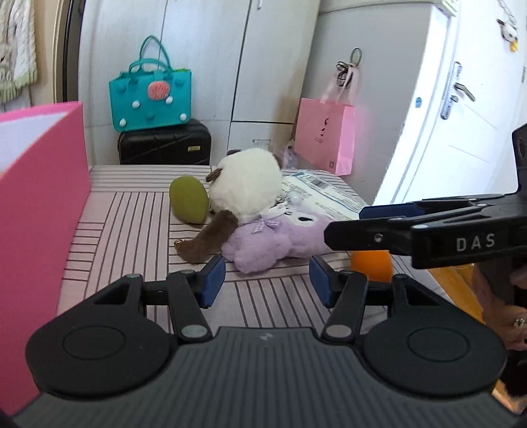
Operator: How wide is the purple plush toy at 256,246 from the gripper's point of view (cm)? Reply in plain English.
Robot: Side to side, the width of the purple plush toy at 256,246 is about 4.4 centimetres.
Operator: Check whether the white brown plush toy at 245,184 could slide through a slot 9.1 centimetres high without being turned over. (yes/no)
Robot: yes
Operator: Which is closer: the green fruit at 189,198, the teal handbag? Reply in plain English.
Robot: Of the teal handbag and the green fruit at 189,198, the one nearer the lens is the green fruit.
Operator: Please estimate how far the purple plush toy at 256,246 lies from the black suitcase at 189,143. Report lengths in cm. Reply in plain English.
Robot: The segment joining the purple plush toy at 256,246 and the black suitcase at 189,143 has a length of 75.4 centimetres.
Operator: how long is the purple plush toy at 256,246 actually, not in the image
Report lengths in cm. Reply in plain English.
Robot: The physical length of the purple plush toy at 256,246 comes to roughly 9.8 centimetres.
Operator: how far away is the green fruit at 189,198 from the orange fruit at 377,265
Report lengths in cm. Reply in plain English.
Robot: The 3D distance between the orange fruit at 377,265 and the green fruit at 189,198 comes to 19.0 centimetres.
